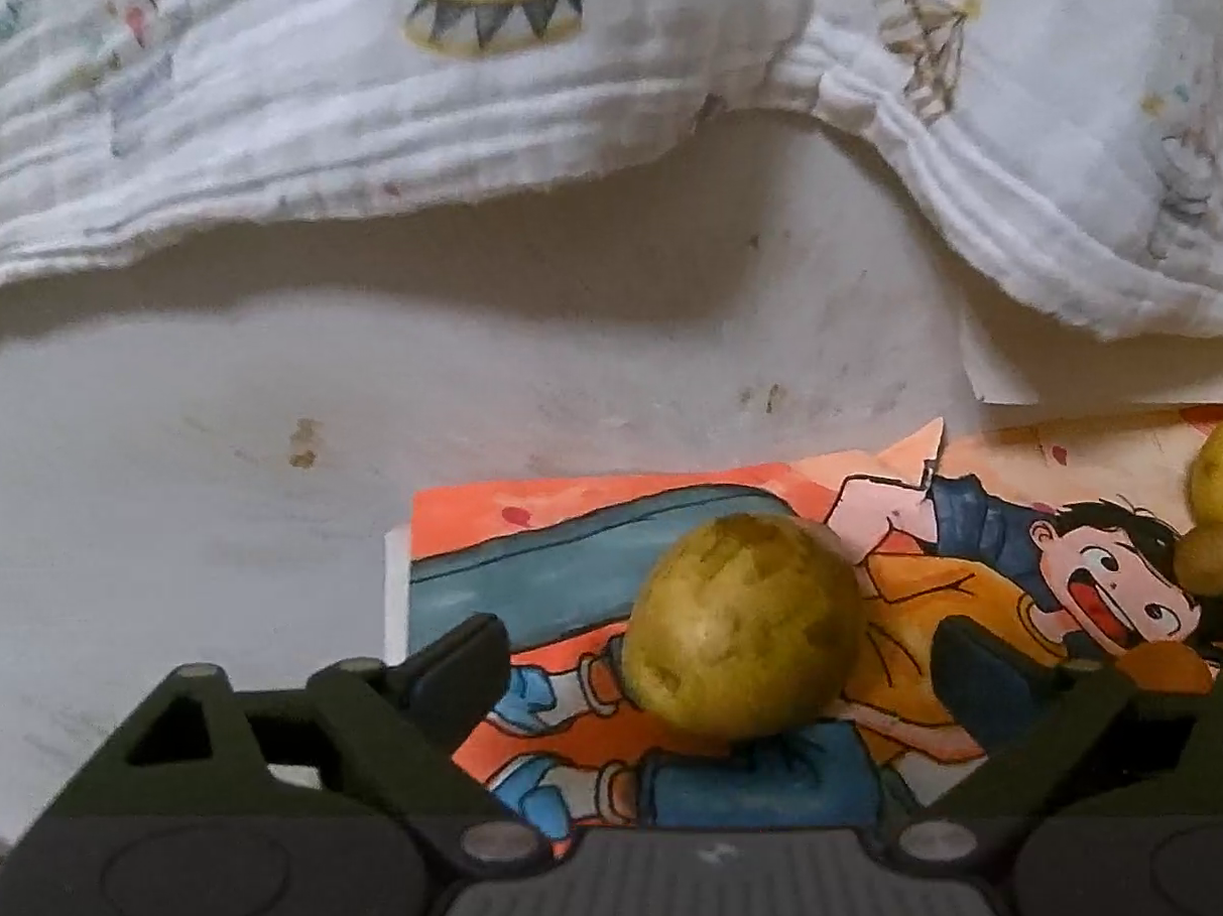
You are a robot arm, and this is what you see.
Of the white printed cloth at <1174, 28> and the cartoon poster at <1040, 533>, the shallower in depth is the white printed cloth.
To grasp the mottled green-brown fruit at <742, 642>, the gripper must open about 0.05 m.
